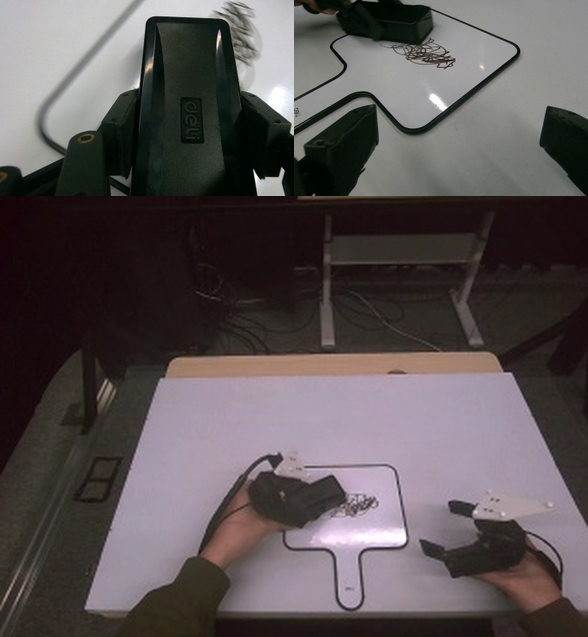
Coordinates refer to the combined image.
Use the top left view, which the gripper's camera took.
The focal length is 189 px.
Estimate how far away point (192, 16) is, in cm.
15.4
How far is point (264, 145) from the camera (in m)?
0.065
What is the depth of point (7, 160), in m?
0.106
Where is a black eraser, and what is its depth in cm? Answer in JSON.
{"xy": [187, 113], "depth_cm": 7.7}
